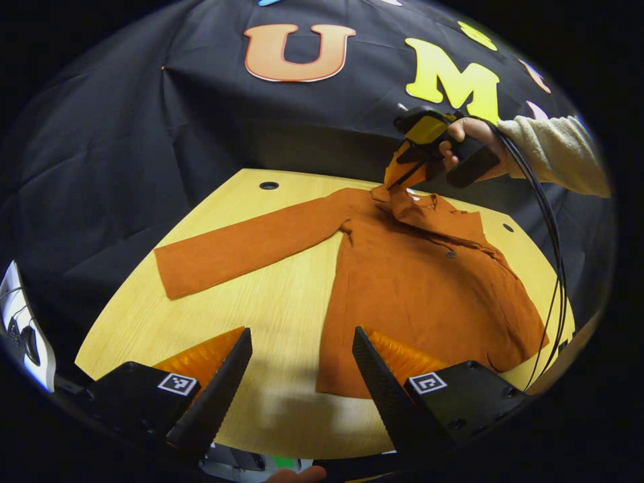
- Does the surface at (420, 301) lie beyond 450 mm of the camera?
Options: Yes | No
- No
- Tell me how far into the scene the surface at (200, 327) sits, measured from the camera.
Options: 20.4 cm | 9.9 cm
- 20.4 cm
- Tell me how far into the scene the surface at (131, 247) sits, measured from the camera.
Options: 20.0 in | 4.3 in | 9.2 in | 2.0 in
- 20.0 in
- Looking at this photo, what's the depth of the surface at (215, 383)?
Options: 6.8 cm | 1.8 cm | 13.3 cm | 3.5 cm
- 6.8 cm
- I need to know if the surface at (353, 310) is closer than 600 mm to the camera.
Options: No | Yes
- Yes
